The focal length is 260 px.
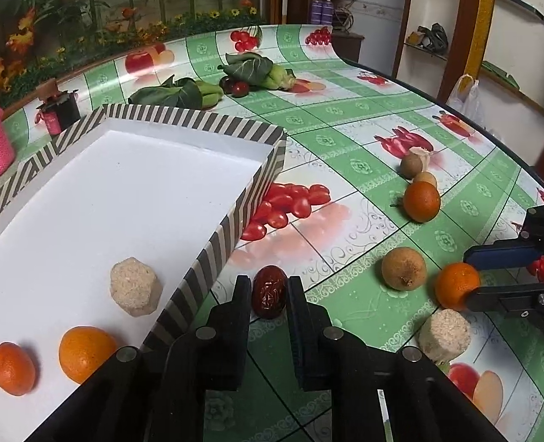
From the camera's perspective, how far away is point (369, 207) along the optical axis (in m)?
0.191

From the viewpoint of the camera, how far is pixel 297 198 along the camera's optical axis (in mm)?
194

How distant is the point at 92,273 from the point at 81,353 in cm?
7.2

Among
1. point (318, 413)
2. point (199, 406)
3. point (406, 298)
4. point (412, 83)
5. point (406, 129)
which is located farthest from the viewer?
point (412, 83)

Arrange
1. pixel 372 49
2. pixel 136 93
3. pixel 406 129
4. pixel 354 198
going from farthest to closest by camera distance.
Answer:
pixel 372 49 → pixel 406 129 → pixel 136 93 → pixel 354 198

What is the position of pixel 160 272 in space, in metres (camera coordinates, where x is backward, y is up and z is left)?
(-0.144, -0.031, 0.067)

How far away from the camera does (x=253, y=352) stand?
0.119 meters

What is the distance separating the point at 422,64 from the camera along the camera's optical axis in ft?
3.450

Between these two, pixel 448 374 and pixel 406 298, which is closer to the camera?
pixel 448 374

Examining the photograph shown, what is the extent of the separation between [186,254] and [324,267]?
85 mm

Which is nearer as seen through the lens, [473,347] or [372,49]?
[473,347]

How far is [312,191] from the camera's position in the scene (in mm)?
199

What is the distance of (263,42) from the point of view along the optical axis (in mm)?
451

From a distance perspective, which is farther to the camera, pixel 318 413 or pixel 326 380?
pixel 318 413

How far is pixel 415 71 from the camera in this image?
1.109 metres

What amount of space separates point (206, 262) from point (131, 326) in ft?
0.197

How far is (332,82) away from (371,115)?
5.59 inches

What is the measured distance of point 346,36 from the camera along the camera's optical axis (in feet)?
4.034

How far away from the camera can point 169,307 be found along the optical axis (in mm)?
94

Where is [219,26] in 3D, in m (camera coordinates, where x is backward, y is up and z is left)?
(-0.999, 0.964, 0.255)

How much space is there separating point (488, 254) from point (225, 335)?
15.8 centimetres

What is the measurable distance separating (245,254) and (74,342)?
4.34 inches

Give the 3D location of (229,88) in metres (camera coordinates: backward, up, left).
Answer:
(-0.326, 0.185, 0.058)
